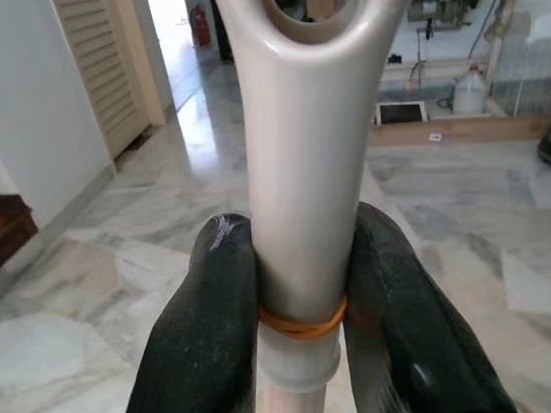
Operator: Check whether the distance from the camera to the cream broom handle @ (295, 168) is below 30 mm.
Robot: no
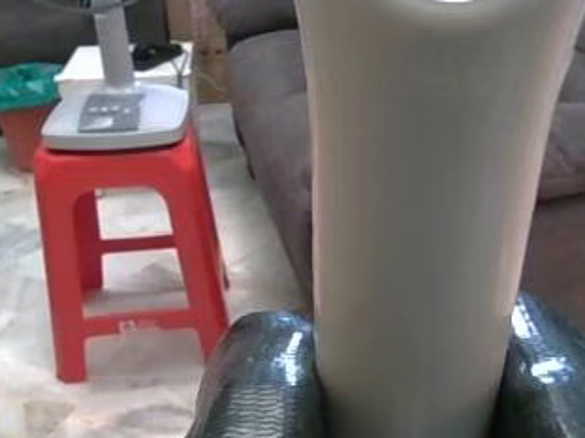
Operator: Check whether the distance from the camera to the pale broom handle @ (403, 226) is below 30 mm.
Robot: no
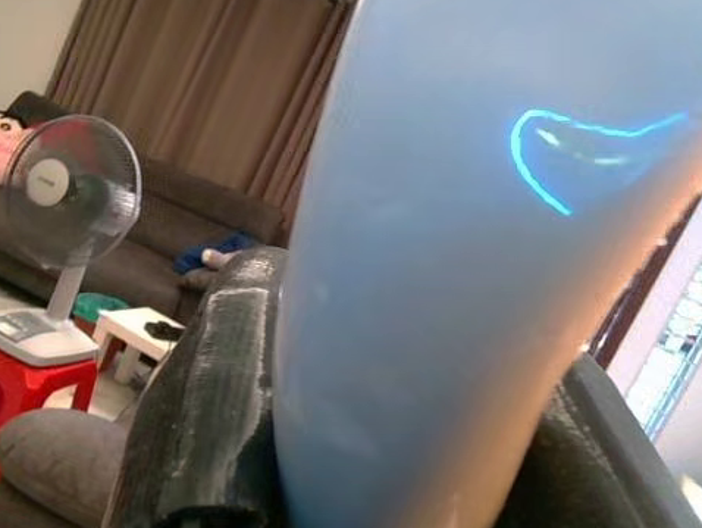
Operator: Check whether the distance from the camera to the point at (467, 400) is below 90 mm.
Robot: yes
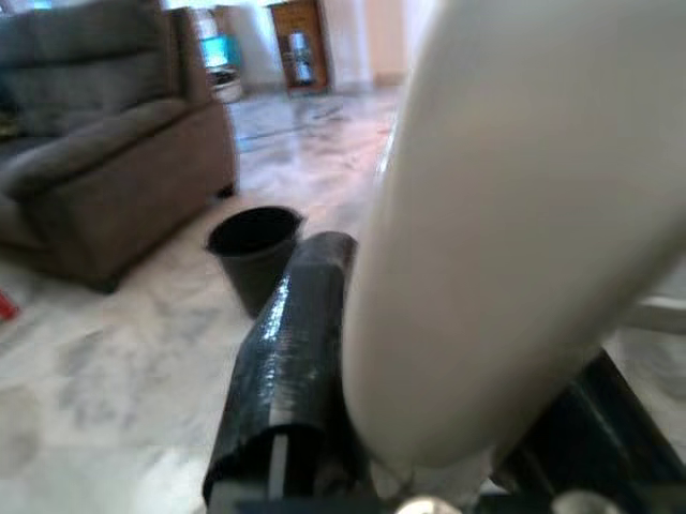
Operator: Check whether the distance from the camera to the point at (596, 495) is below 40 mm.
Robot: no
